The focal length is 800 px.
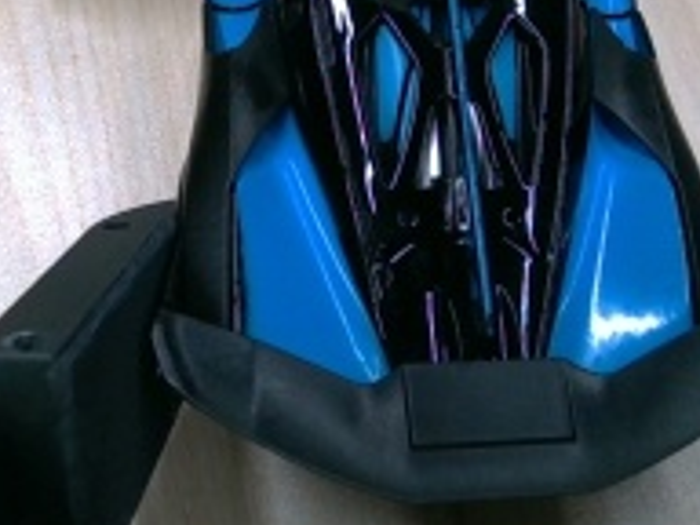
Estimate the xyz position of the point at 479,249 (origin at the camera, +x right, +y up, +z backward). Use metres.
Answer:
(0.013, 0.001, -0.082)

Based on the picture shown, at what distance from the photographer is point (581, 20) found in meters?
0.088

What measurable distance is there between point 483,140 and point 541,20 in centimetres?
1.7

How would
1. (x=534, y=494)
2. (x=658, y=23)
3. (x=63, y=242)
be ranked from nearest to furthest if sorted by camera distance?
(x=534, y=494) → (x=63, y=242) → (x=658, y=23)

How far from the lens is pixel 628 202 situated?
82 millimetres

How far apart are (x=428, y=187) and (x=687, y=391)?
32 mm

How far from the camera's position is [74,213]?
118 millimetres

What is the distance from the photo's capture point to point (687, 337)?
76mm

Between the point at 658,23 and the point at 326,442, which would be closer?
the point at 326,442

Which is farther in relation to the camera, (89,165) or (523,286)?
(89,165)

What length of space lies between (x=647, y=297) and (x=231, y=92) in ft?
0.160

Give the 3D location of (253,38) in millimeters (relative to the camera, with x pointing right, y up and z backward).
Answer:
(-11, 25, -88)

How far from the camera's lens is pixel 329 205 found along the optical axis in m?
0.083

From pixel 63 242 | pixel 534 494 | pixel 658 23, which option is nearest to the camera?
pixel 534 494

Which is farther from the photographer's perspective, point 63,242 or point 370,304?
point 63,242

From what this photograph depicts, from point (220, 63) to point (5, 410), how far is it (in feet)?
0.142

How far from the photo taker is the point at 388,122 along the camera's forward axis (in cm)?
8.5

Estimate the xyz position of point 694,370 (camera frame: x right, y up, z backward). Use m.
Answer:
(0.033, -0.010, -0.075)

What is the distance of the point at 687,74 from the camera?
0.134 meters

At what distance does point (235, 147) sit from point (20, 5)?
0.068 m

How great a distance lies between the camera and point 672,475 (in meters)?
0.112

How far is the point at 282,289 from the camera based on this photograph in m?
0.079
